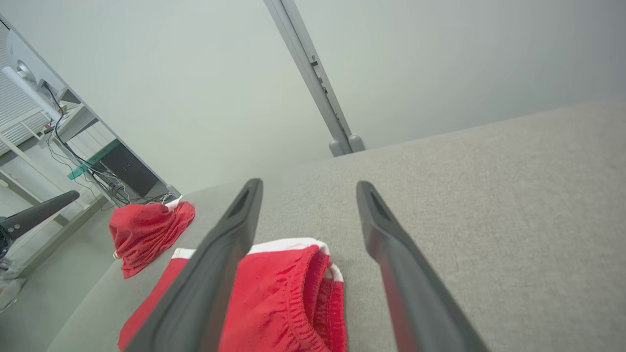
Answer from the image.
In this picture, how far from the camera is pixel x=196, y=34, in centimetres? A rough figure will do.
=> About 66 centimetres
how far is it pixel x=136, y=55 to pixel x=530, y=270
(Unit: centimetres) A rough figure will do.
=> About 106 centimetres
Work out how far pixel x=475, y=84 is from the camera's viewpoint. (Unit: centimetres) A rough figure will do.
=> About 55 centimetres
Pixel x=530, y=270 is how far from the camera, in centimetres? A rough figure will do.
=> About 18 centimetres
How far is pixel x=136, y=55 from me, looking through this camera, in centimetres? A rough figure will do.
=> About 76 centimetres
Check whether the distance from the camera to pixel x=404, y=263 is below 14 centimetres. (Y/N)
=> Y
